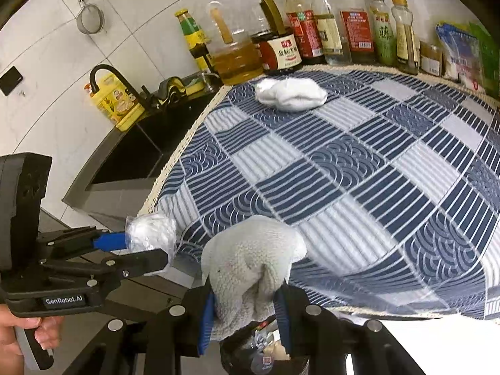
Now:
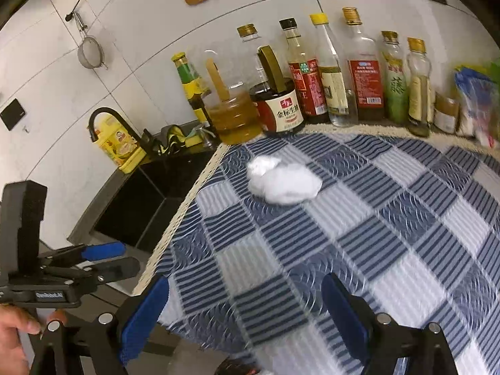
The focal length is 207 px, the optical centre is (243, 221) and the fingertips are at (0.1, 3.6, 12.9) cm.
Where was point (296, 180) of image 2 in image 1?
[306, 85]
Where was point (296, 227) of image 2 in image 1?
[309, 126]
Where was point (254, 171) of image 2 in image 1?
[263, 88]
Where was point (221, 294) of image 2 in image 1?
[241, 186]
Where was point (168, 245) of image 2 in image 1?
[177, 162]
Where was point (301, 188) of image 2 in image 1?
[311, 91]
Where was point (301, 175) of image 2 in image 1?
[310, 83]
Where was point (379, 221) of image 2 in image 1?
[385, 120]
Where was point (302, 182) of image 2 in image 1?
[311, 88]
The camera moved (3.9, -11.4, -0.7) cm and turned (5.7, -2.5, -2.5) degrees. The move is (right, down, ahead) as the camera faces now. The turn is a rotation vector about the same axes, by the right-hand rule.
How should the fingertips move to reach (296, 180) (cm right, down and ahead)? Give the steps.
Same point in image 1: (306, 85)
Lens distortion: too large to triangulate
Estimated depth: about 26.8 cm
Right of the camera: about 7.2 cm
Down from the camera: about -5.5 cm
Offset = (right, down, depth) - fingertips = (7.2, -5.5, 26.8) - (0.1, 3.6, 12.9) = (7.1, -9.1, 13.9) cm
Is that point where the fingertips would close? no
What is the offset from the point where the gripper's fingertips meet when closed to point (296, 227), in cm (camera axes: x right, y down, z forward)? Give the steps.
Same point in image 1: (309, 126)
Lens distortion: too large to triangulate
Estimated depth: about 27.9 cm
Right of the camera: about 7.3 cm
Down from the camera: about 0.8 cm
Offset = (right, down, depth) - fingertips = (7.3, 0.8, 27.9) - (0.1, 3.6, 12.9) = (7.2, -2.8, 15.0) cm
Is that point where the fingertips would close? no
